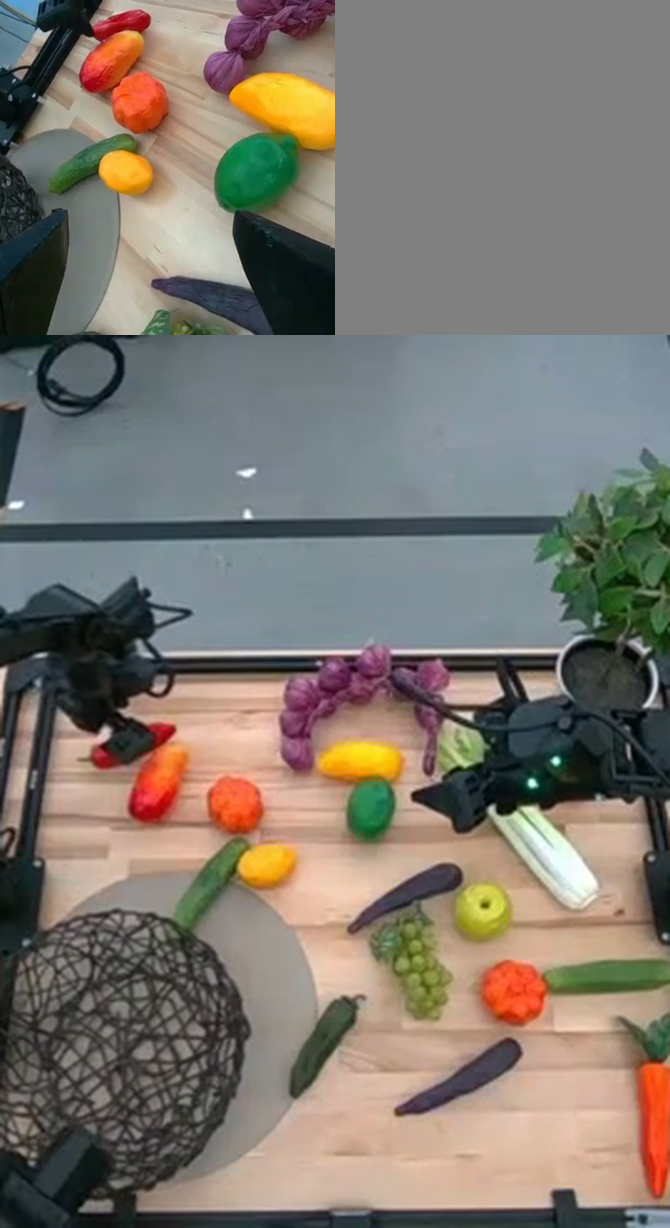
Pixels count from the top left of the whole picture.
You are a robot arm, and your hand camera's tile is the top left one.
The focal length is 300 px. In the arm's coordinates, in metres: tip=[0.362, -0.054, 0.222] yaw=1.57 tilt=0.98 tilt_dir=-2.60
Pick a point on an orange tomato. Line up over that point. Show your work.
Orange tomato: pixel (139, 100)
Going straight down, the gripper lands at: (288, 273)
Error right in the picture ≈ -0.116 m
Error up in the picture ≈ 0.206 m
Picture right, in the arm's axes = (cos(yaw), sin(yaw)) = (cos(1.57), sin(1.57)) = (0.001, 1.000)
Picture up, in the arm's axes = (-sin(yaw), cos(yaw)) = (-1.000, 0.001)
Move = error right × picture right + error up × picture up = -0.116 × (0.001, 1.000) + 0.206 × (-1.000, 0.001) = (-0.206, -0.116) m
Target = tip + move = (0.362, -0.054) + (-0.206, -0.116) = (0.156, -0.170) m
Distance to move = √((-0.206)² + (-0.116)²) = 0.236 m
Lined up before moving (within 0.02 m)? 0.236 ≥ 0.02, so no
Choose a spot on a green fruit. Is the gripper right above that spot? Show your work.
Green fruit: pixel (255, 172)
Going straight down, the gripper lands at: (288, 273)
Error right in the picture ≈ 0.001 m
Error up in the picture ≈ 0.078 m
Picture right, in the arm's axes = (cos(yaw), sin(yaw)) = (cos(1.57), sin(1.57)) = (0.001, 1.000)
Picture up, in the arm's axes = (-sin(yaw), cos(yaw)) = (-1.000, 0.001)
Move = error right × picture right + error up × picture up = 0.001 × (0.001, 1.000) + 0.078 × (-1.000, 0.001) = (-0.078, 0.001) m
Target = tip + move = (0.362, -0.054) + (-0.078, 0.001) = (0.284, -0.053) m
Distance to move = √((-0.078)² + 0.001²) = 0.078 m
Lined up (within 0.02 m)? 0.078 ≥ 0.02, so no
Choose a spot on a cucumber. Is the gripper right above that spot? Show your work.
Cucumber: pixel (87, 161)
Going straight down, the gripper lands at: (288, 273)
Error right in the picture ≈ -0.220 m
Error up in the picture ≈ 0.161 m
Picture right, in the arm's axes = (cos(yaw), sin(yaw)) = (cos(1.57), sin(1.57)) = (0.001, 1.000)
Picture up, in the arm's axes = (-sin(yaw), cos(yaw)) = (-1.000, 0.001)
Move = error right × picture right + error up × picture up = -0.220 × (0.001, 1.000) + 0.161 × (-1.000, 0.001) = (-0.161, -0.220) m
Target = tip + move = (0.362, -0.054) + (-0.161, -0.220) = (0.201, -0.274) m
Distance to move = √((-0.161)² + (-0.220)²) = 0.273 m
Lined up (within 0.02 m)? 0.273 ≥ 0.02, so no
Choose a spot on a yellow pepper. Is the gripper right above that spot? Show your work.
Yellow pepper: pixel (297, 111)
Going straight down, the gripper lands at: (288, 273)
Error right in the picture ≈ 0.044 m
Error up in the picture ≈ 0.132 m
Picture right, in the arm's axes = (cos(yaw), sin(yaw)) = (cos(1.57), sin(1.57)) = (0.001, 1.000)
Picture up, in the arm's axes = (-sin(yaw), cos(yaw)) = (-1.000, 0.001)
Move = error right × picture right + error up × picture up = 0.044 × (0.001, 1.000) + 0.132 × (-1.000, 0.001) = (-0.132, 0.044) m
Target = tip + move = (0.362, -0.054) + (-0.132, 0.044) = (0.230, -0.010) m
Distance to move = √((-0.132)² + 0.044²) = 0.139 m
Lined up (within 0.02 m)? 0.139 ≥ 0.02, so no
